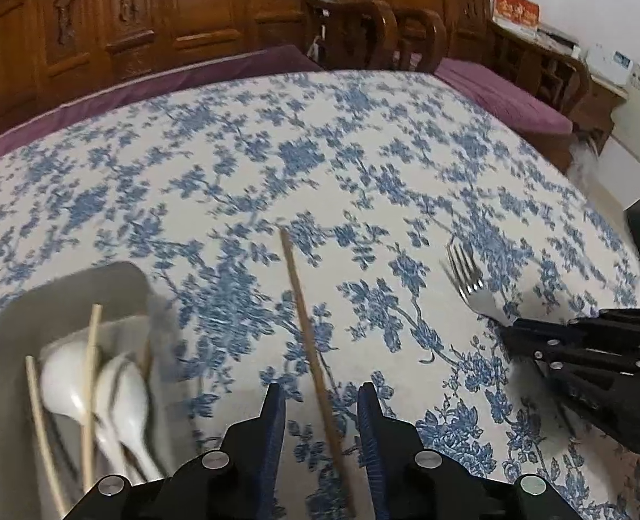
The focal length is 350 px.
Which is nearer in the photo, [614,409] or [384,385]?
[614,409]

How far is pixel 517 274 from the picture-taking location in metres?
0.269

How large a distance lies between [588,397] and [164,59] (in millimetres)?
1253

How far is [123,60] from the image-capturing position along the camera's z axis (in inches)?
34.08

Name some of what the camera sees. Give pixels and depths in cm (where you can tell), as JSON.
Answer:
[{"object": "blue-flowered tablecloth", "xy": [323, 147], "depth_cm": 37.4}, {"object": "darker brown chopstick", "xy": [316, 375], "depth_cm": 20.0}, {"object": "grey tray", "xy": [11, 318]}]

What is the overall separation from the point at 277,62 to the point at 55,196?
0.825 m

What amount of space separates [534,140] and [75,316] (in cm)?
114.6

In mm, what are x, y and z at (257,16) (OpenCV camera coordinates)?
(-203, -824, 945)

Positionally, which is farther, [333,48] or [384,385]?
[333,48]

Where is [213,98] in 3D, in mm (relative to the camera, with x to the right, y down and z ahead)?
(-159, -249, 472)

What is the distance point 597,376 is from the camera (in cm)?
12.2

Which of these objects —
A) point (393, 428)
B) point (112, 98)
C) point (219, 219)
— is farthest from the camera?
point (112, 98)

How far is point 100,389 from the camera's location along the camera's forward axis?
0.157 meters

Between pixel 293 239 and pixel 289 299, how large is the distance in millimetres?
58

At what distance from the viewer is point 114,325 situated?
0.210 m

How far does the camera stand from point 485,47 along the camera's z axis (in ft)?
3.942

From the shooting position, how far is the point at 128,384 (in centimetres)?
16.7

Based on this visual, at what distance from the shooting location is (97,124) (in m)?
0.435
